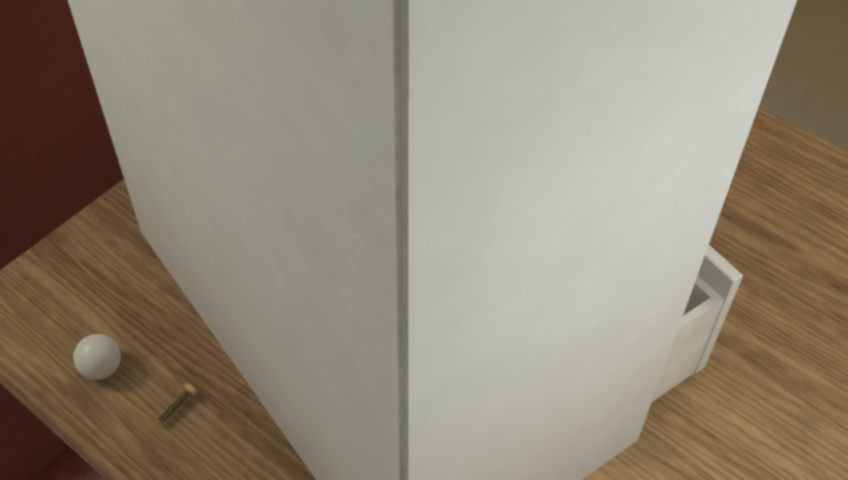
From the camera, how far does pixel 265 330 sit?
2.751ft

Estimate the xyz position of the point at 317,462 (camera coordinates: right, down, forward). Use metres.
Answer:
(-0.091, 0.191, 0.911)

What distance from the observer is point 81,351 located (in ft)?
3.236

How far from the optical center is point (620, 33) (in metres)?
0.492

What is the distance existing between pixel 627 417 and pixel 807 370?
231 mm

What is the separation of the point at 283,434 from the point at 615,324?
37.5 centimetres

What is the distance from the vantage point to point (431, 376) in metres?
0.617

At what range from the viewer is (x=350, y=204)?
1.754 ft

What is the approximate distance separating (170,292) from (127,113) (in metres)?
0.244

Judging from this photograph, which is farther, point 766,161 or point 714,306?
point 766,161

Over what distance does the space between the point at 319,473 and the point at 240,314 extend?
15.9 centimetres

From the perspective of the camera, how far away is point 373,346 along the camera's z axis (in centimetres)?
61.5

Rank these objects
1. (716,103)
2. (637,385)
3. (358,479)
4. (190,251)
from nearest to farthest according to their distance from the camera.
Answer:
(716,103), (358,479), (637,385), (190,251)

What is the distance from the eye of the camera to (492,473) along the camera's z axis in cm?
79.6

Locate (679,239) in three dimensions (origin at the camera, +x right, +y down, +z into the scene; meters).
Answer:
(0.171, 0.000, 0.710)

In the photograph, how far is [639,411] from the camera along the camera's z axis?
3.025ft

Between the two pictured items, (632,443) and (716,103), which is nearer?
(716,103)
